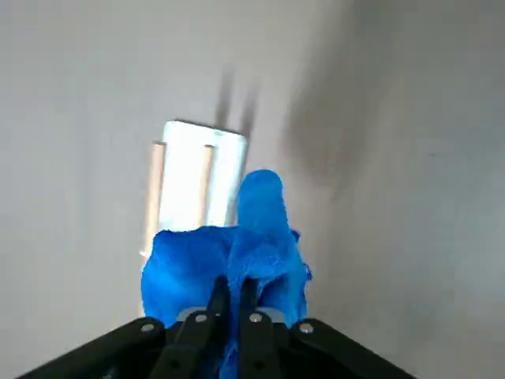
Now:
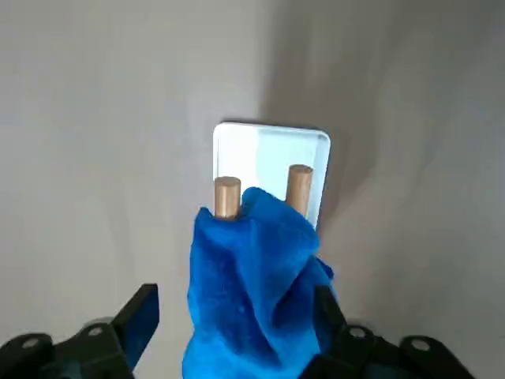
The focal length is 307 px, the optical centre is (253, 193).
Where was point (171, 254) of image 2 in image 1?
[125, 218]
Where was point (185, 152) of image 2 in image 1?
[146, 138]
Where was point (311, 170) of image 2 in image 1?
[218, 147]
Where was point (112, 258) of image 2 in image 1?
[77, 218]
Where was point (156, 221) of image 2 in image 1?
[117, 190]
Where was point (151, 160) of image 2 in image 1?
[119, 141]
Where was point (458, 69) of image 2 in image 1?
[331, 102]
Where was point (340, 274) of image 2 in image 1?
hidden
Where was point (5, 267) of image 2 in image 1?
out of view
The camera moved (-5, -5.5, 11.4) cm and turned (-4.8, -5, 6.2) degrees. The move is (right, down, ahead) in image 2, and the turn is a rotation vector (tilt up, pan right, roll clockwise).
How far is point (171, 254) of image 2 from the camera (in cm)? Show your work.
In image 1: (125, 218)
Lens distortion: small
With the camera's turn undone = (125, 218) rotated by (4.8, 5, -6.2) degrees = (158, 204)
Shift in y = 204 - 254 = -50 px
Pixels from centre = 204 - 193 = 11 px
Depth = (focal length * move down - pixels from centre * move ahead) / shift = (307 * (-5.5) - 11 * 11.4) / (-50) = (-1688.5 - 125.4) / (-50) = -1813.9 / (-50) = 36.3 cm
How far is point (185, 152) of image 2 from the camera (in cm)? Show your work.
In image 1: (146, 138)
Lens distortion: small
With the camera's turn undone = (146, 138) rotated by (4.8, 5, -6.2) degrees = (167, 123)
Shift in y = 123 - 152 = -29 px
Pixels from centre = 123 - 193 = -70 px
Depth = (focal length * move down - pixels from centre * move ahead) / shift = (307 * (-5.5) - (-70) * 11.4) / (-29) = (-1688.5 - (-798)) / (-29) = -890.5 / (-29) = 30.7 cm
